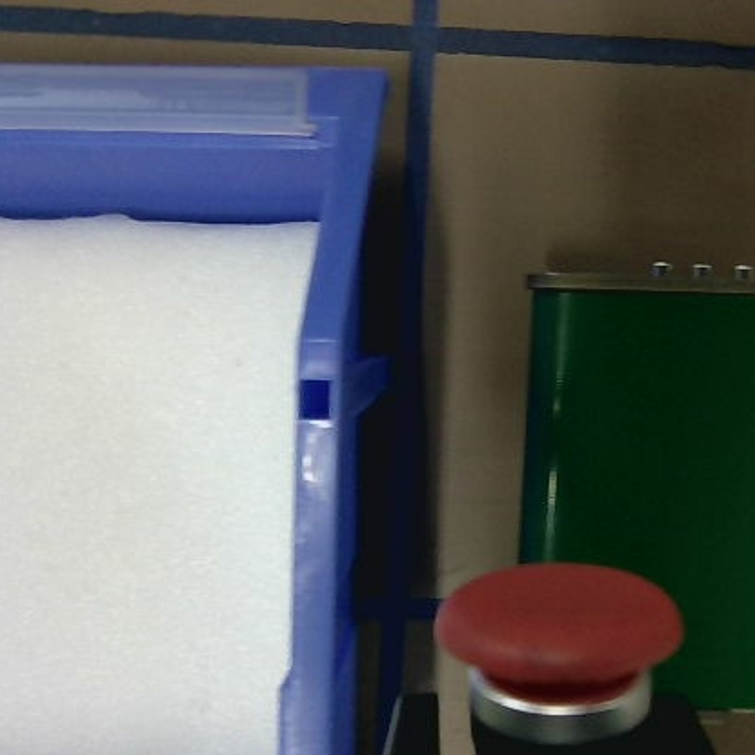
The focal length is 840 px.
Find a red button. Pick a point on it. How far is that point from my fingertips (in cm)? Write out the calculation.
Where the fingertips would meet: pixel (554, 742), depth ≈ 16.0 cm
Red button: pixel (553, 632), depth ≈ 14.3 cm
Ahead = object depth - fingertip depth = 14.3 - 16.0 = -1.7 cm
Right of the fingertips ≈ -0.1 cm
Down from the fingertips ≈ -2.5 cm
Straight-line distance = sqrt(ahead^2 + right^2 + down^2) = sqrt((-1.7)^2 + (-0.1)^2 + (-2.5)^2) = 3.0 cm
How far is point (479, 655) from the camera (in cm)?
14.2
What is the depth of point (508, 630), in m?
0.14
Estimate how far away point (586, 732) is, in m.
0.13
